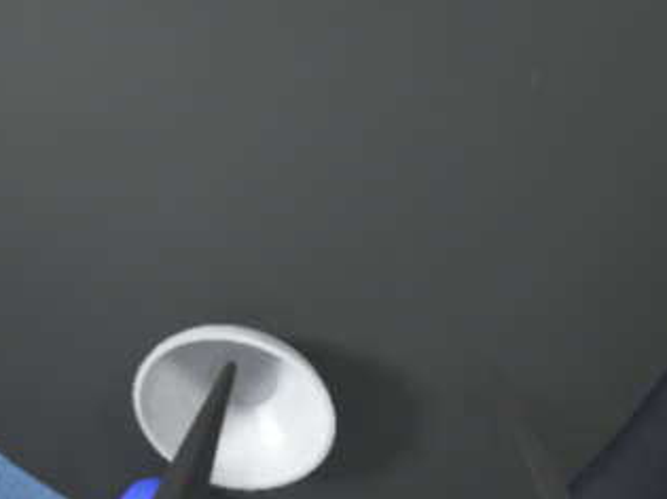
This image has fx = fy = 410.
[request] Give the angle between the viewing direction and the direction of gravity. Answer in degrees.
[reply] 16
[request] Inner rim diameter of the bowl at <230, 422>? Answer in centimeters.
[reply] 10
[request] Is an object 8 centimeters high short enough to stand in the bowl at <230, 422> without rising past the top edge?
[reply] no
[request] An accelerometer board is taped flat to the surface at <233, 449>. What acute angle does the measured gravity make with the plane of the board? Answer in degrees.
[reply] 37
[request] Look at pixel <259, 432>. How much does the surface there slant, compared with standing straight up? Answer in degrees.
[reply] 47
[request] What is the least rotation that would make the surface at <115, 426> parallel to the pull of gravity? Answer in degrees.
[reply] 90
